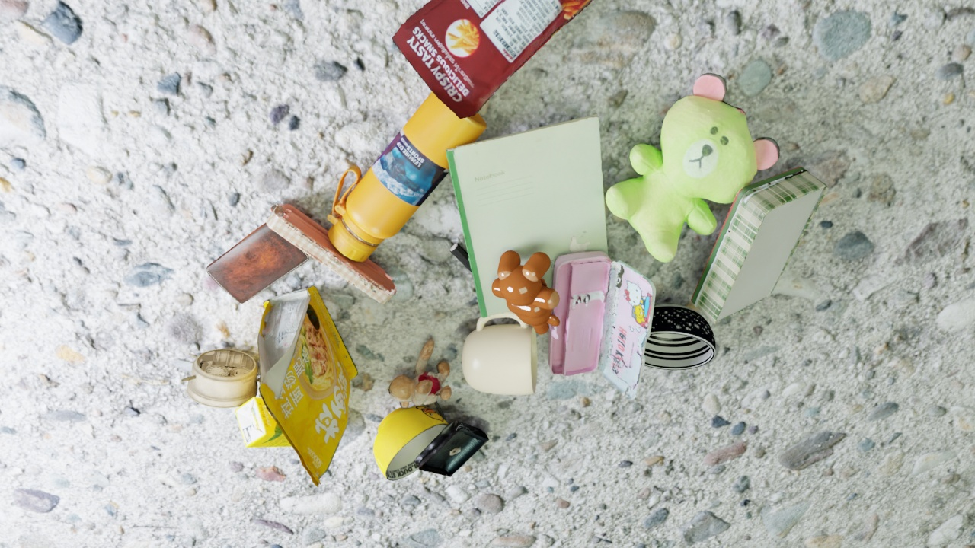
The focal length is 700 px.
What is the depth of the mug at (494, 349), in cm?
96.4
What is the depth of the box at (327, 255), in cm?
88.9
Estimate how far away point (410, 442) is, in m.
1.00
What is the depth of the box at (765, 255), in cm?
88.2
